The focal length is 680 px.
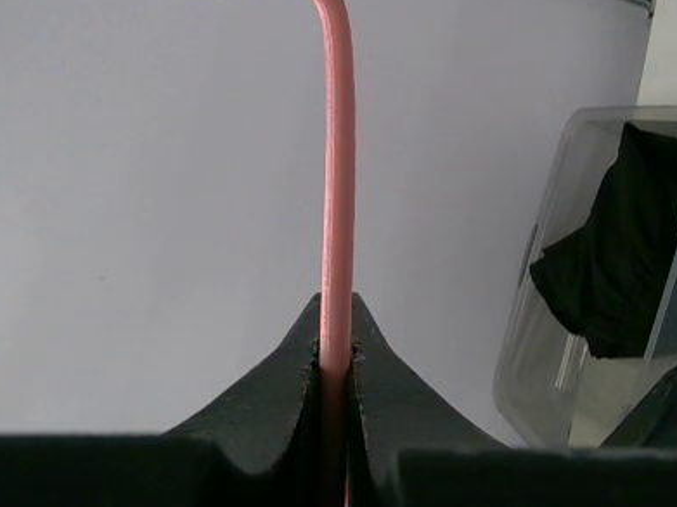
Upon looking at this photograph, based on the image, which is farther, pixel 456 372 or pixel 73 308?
pixel 456 372

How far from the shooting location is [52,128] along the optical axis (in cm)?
85.9

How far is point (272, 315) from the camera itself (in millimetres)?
916

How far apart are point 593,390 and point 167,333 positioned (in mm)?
555

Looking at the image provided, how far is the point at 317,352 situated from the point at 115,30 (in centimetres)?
86.4

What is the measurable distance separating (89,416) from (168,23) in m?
0.519

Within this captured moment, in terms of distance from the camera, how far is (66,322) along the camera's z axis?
2.869 ft

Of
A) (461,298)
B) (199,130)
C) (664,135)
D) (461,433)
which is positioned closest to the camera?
(461,433)

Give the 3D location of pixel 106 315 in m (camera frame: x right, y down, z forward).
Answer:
(-0.297, 0.079, 0.882)

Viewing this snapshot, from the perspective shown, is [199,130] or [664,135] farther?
[199,130]

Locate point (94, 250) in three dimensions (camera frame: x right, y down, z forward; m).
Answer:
(-0.312, -0.005, 0.875)

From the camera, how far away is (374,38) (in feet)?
3.021

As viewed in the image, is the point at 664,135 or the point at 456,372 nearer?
the point at 664,135

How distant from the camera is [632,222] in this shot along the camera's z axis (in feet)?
2.377

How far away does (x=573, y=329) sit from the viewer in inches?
32.46

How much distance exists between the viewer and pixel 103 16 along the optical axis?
862 mm

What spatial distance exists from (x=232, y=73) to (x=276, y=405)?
0.855 m

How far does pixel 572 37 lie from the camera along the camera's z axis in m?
0.970

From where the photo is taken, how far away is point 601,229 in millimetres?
799

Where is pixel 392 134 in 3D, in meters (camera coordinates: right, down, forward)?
(0.075, -0.166, 0.932)

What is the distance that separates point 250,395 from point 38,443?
5.7 cm

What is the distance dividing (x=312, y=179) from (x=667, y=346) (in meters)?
0.477

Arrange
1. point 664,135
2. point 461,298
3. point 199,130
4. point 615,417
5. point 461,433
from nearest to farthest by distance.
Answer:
1. point 461,433
2. point 664,135
3. point 615,417
4. point 199,130
5. point 461,298
